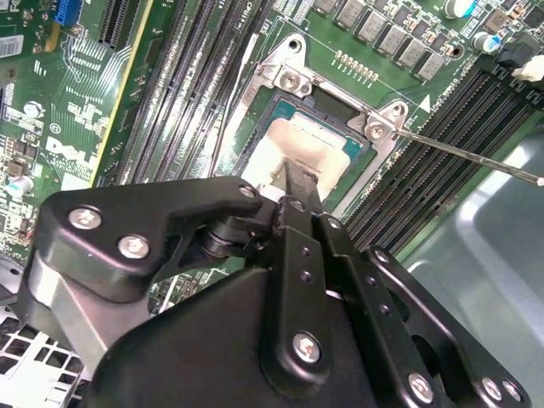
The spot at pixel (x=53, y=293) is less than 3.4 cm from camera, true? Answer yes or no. no
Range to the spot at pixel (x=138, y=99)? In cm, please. That's 14.7 cm.
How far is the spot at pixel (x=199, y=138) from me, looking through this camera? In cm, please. 16.4 cm, roughly.
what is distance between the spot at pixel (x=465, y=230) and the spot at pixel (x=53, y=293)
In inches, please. Close to 7.2 in.
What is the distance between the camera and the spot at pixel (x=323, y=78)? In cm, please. I'd estimate 15.0 cm.
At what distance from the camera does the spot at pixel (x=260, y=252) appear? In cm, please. That's 11.3 cm.
